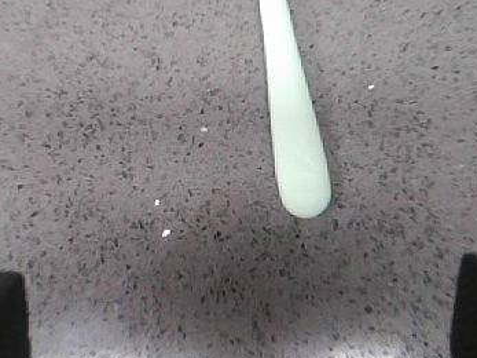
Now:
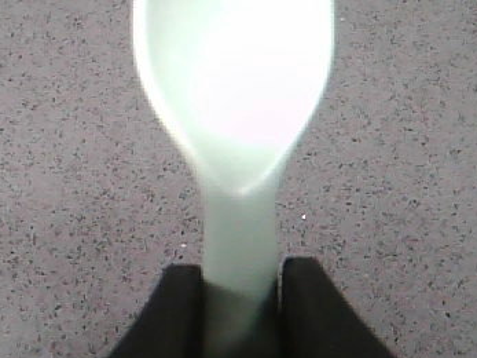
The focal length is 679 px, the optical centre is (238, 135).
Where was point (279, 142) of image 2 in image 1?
moved
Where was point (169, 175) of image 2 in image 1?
[182, 32]
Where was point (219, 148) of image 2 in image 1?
moved
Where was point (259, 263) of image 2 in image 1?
moved
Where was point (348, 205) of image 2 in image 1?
[433, 70]
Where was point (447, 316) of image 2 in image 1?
out of view
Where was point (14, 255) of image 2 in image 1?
out of view
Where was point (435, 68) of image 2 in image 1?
out of view
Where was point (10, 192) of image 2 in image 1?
out of view
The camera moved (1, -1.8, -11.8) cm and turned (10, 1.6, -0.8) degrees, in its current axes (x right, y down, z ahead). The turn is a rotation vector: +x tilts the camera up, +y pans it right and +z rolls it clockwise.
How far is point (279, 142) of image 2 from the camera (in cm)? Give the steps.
Match in image 1: it moved, so can't triangulate
Depth by eye ≈ 10.8 cm
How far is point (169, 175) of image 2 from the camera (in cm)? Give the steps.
Match in image 1: (182, 32)
Lens distortion: small
Without the rotation = (182, 32) rotated by (-10, -1.6, 0.8) degrees = (164, 150)
Parallax in y = 150 − 175 = -25 px
Pixels from centre = 150 − 135 = 15 px
Depth = (focal length × move down − pixels from centre × move ahead) / parallax = (679 × (-1.8) − 15 × (-11.8)) / (-25) = (-1222.2 − (-177)) / (-25) = -1045.2 / (-25) = 41.8 cm
